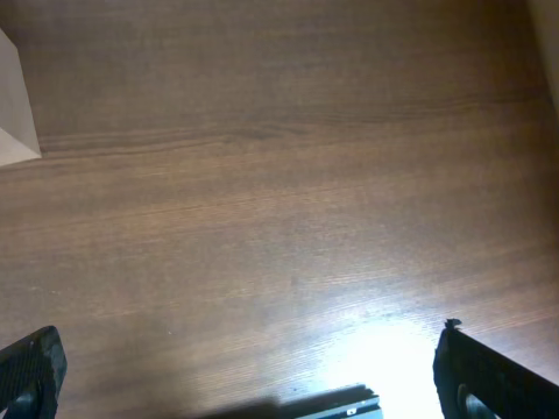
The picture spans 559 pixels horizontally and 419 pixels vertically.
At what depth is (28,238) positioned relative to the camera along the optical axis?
1.283 feet

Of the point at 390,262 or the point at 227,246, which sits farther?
the point at 390,262

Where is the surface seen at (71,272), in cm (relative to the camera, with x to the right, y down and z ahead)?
(-22.8, 7.0, 39.6)

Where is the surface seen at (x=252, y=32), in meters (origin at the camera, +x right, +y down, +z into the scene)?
(-0.036, -0.228, 0.481)

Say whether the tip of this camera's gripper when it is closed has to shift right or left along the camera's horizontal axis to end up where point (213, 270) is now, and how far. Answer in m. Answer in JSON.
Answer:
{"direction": "left", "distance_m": 0.068}

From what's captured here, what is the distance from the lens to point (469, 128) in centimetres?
53.0

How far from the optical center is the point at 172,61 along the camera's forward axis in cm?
45.3

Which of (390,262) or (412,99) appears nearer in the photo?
(390,262)

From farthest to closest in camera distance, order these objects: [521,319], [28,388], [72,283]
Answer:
[521,319]
[72,283]
[28,388]

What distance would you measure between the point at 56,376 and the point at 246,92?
42.4 cm

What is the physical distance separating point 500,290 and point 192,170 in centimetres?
41.9

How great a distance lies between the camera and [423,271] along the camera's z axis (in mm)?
486

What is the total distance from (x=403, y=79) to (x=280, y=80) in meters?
0.170

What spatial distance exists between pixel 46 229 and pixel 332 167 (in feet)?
1.120

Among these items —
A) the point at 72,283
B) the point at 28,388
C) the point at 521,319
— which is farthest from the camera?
the point at 521,319

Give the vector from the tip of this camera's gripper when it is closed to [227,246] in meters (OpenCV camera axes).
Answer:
(-0.053, 0.008, 0.343)

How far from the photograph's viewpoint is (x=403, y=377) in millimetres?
461

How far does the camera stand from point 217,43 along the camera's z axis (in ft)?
1.539

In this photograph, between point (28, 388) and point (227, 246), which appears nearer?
point (28, 388)

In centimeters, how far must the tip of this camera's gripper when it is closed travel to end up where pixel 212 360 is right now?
35.5

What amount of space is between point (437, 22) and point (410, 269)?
34.7cm

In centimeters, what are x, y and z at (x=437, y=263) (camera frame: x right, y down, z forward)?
(19.8, 6.8, 49.1)

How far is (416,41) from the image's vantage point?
532 mm

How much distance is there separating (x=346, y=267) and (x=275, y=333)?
0.380ft

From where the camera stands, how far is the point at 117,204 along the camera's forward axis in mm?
416

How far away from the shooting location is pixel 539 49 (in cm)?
57.3

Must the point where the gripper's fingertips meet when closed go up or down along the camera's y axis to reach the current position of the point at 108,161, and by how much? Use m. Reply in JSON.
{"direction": "up", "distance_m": 0.090}
